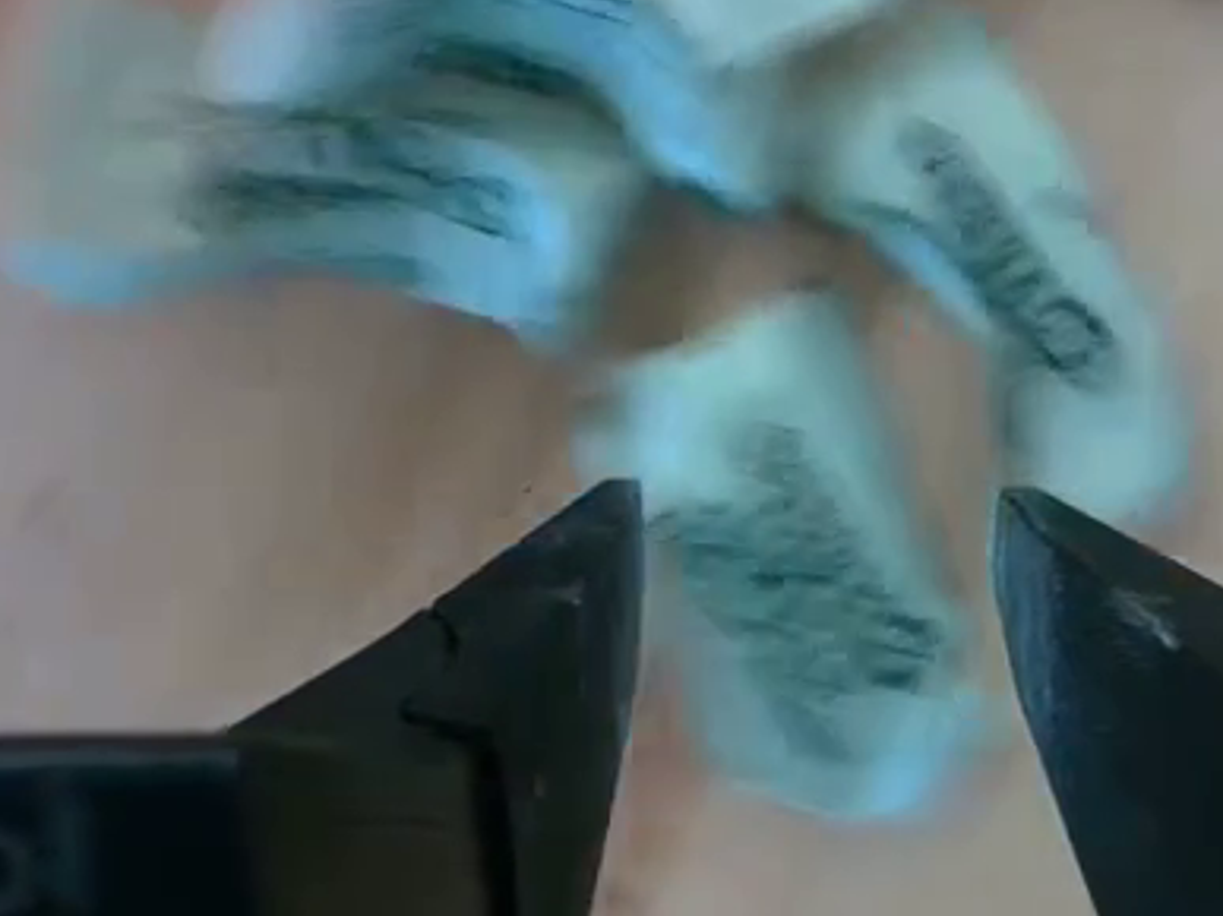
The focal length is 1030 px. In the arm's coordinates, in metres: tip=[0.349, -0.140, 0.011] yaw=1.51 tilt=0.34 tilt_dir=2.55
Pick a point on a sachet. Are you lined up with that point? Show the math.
Sachet: pixel (797, 573)
Where the gripper would land: (825, 535)
Offset right in the picture ≈ -0.004 m
Offset up in the picture ≈ -0.004 m
Picture right, in the arm's axes = (cos(yaw), sin(yaw)) = (cos(1.51), sin(1.51)) = (0.061, 0.998)
Picture up, in the arm's axes = (-sin(yaw), cos(yaw)) = (-0.998, 0.061)
Move = offset right · picture right + offset up · picture up = -0.004 · (0.061, 0.998) + (-0.004) · (-0.998, 0.061) = (0.004, -0.004) m
Goal = tip + move = (0.349, -0.140) + (0.004, -0.004) = (0.353, -0.144) m
Distance to move = √(0.004² + (-0.004)²) = 0.006 m
Lined up (within 0.02 m)? 0.006 < 0.02, so yes
